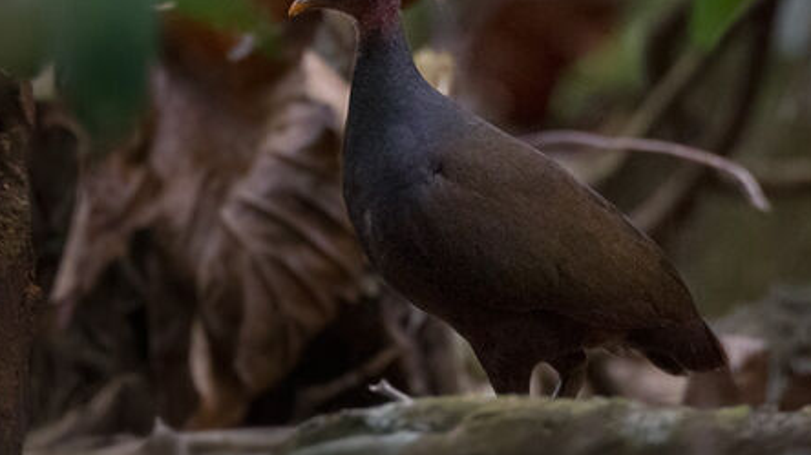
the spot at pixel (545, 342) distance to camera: 164.8 centimetres
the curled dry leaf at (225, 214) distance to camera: 194.2 centimetres
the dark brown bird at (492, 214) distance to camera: 161.6 centimetres
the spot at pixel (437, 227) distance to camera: 161.2 centimetres
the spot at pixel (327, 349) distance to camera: 198.9 centimetres
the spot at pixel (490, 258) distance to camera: 160.3 centimetres
